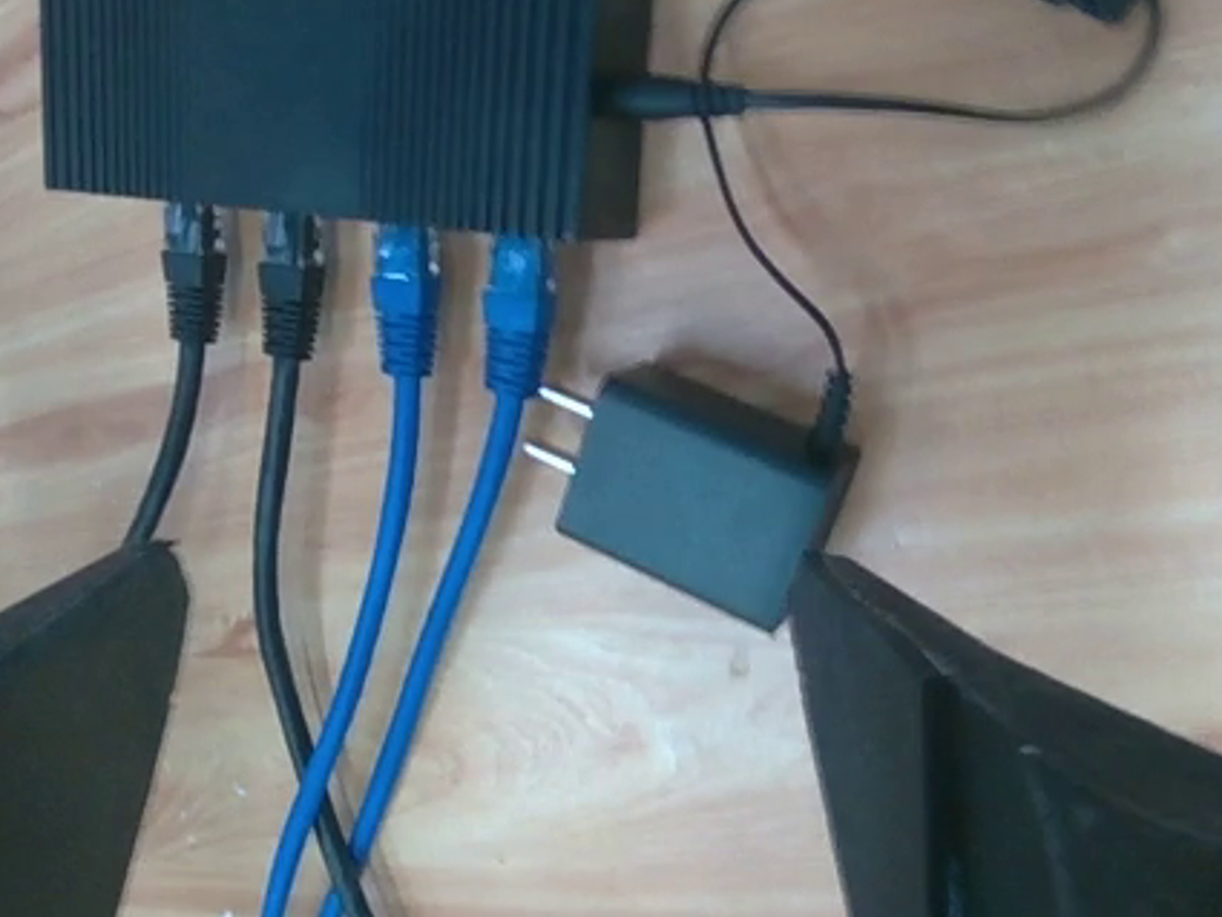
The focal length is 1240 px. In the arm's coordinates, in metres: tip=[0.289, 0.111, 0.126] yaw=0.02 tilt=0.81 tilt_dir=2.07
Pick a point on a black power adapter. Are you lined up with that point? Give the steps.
Black power adapter: pixel (705, 492)
Spot straight below the gripper: (721, 444)
Error right in the image ≈ -0.002 m
Error up in the image ≈ -0.010 m
Image right, in the arm's axes = (cos(yaw), sin(yaw)) = (cos(0.02), sin(0.02)) = (1.000, 0.020)
Image up, in the arm's axes = (-sin(yaw), cos(yaw)) = (-0.020, 1.000)
Move = error right × image right + error up × image up = -0.002 × (1.000, 0.020) + (-0.010) × (-0.020, 1.000) = (-0.002, -0.010) m
Goal = tip + move = (0.289, 0.111) + (-0.002, -0.010) = (0.287, 0.101) m
Distance to move = √((-0.002)² + (-0.010)²) = 0.010 m
Lined up (within 0.02 m)? 0.010 < 0.02, so yes
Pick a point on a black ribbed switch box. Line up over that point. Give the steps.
Black ribbed switch box: pixel (332, 53)
Spot straight below the gripper: (721, 444)
Error right in the image ≈ -0.082 m
Error up in the image ≈ 0.075 m
Image right, in the arm's axes = (cos(yaw), sin(yaw)) = (cos(0.02), sin(0.02)) = (1.000, 0.020)
Image up, in the arm's axes = (-sin(yaw), cos(yaw)) = (-0.020, 1.000)
Move = error right × image right + error up × image up = -0.082 × (1.000, 0.020) + 0.075 × (-0.020, 1.000) = (-0.084, 0.073) m
Goal = tip + move = (0.289, 0.111) + (-0.084, 0.073) = (0.205, 0.184) m
Distance to move = √((-0.084)² + 0.073²) = 0.111 m
Lined up already (within 0.02 m)? 0.111 ≥ 0.02, so no
